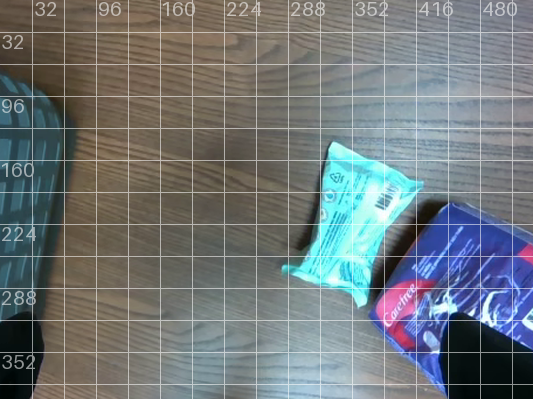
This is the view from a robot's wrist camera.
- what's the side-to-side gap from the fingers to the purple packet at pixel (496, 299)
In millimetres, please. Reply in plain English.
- Just about 173 mm right.
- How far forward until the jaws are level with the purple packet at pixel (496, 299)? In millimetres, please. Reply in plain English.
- The purple packet at pixel (496, 299) is 124 mm ahead.
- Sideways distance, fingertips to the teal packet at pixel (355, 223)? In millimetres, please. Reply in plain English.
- For the teal packet at pixel (355, 223): 105 mm right.
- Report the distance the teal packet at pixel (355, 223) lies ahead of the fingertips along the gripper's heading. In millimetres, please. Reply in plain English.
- I'd say 216 mm.
